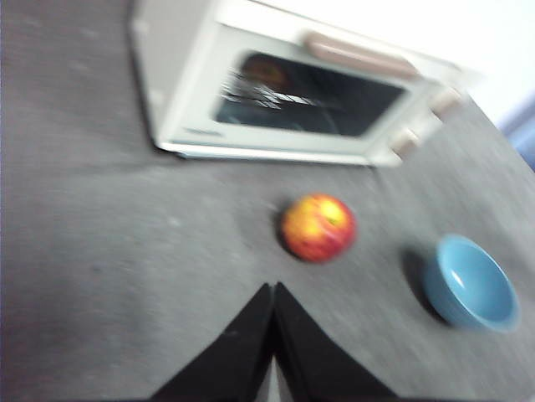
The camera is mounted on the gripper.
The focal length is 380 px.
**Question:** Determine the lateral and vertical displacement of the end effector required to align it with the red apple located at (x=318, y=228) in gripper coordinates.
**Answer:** Shift 4.4 cm to the right and 9.1 cm down.

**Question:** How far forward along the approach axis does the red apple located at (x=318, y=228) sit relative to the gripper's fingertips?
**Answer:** 25.1 cm.

